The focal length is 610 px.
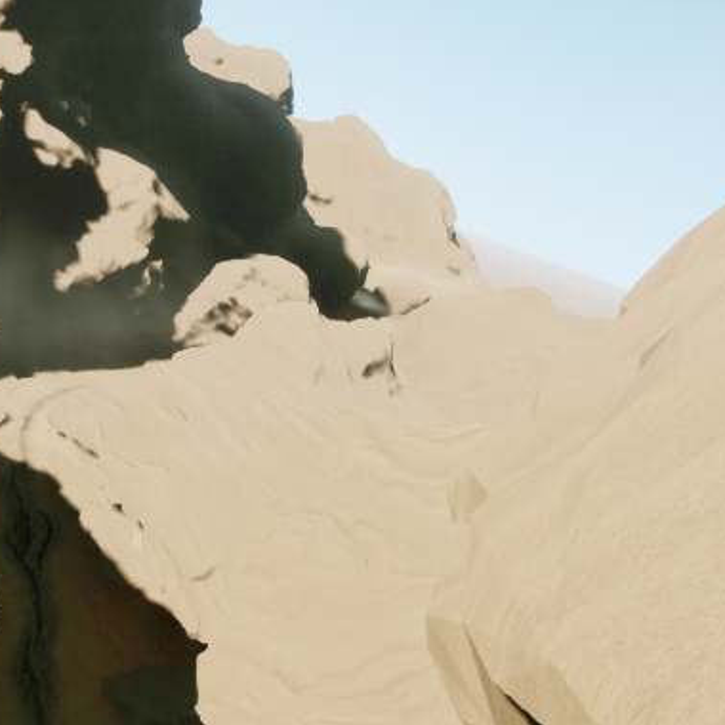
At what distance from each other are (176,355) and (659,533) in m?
50.6

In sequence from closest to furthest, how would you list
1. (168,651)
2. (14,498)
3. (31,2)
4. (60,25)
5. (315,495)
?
(315,495)
(168,651)
(14,498)
(31,2)
(60,25)

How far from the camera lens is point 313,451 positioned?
133 ft

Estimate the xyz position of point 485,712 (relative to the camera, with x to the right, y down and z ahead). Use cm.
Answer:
(76, 217, 347)

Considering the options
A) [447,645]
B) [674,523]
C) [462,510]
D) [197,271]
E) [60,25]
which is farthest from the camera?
[197,271]

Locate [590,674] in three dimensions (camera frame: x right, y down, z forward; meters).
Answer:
(0.85, 1.17, 2.10)

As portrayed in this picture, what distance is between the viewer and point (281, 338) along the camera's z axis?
164 feet

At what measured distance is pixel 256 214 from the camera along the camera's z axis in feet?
268

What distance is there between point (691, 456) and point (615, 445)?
50 centimetres

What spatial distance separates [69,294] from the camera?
189ft

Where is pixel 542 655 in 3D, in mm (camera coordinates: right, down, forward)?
(769, 1253, 2409)

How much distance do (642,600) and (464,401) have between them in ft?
238

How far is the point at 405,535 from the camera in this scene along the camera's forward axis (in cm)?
1618

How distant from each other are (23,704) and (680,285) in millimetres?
37926

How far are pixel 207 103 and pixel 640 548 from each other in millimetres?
83678

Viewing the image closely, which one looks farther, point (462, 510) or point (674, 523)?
point (462, 510)

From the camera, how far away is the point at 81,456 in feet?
149

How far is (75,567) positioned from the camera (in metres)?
38.5

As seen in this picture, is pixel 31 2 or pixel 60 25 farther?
pixel 60 25

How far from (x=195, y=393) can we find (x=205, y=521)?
1063 centimetres

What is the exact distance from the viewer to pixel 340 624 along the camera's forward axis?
1518 cm

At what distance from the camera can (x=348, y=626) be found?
15052 mm
